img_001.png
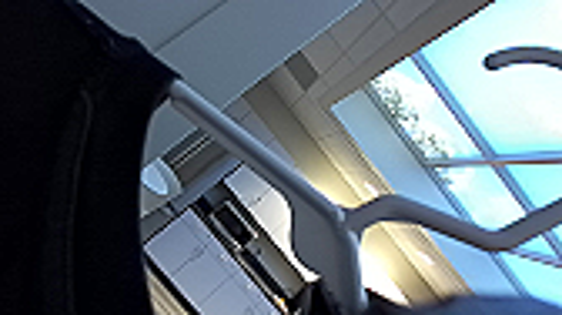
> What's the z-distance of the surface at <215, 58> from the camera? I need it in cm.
36.1 cm
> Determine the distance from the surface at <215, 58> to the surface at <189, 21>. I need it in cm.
5.0 cm
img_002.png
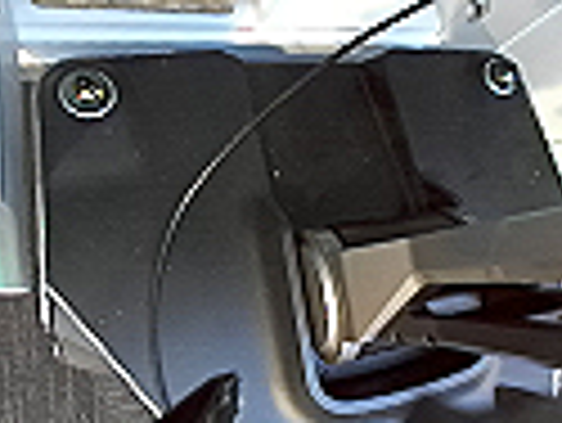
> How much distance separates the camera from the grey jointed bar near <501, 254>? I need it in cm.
19.0 cm
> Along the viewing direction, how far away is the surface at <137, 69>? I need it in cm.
45.0 cm
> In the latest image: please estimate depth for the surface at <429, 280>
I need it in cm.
24.4 cm
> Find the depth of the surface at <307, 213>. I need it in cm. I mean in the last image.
47.3 cm
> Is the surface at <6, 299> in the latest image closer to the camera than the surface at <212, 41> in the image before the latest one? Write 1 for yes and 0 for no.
0
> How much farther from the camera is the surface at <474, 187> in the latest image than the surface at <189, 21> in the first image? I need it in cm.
16.8 cm
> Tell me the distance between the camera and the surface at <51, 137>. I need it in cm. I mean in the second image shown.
40.3 cm
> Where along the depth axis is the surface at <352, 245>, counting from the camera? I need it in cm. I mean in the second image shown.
35.1 cm
